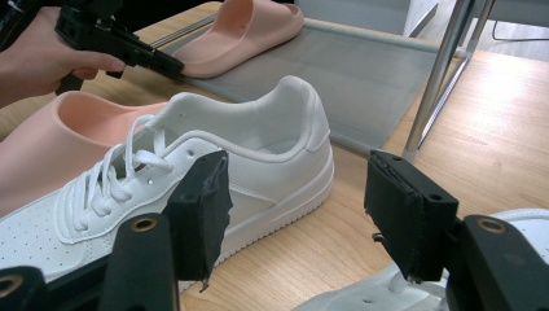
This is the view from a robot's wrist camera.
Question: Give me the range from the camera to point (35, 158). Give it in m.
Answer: Depth: 0.235 m.

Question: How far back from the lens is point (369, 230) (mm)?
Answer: Roughly 230 mm from the viewpoint.

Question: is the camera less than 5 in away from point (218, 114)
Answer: no

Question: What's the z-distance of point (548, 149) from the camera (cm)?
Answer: Maybe 27.4 cm.

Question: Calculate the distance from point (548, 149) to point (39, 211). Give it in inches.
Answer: Roughly 17.3 in in a straight line.

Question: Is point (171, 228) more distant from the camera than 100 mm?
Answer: no

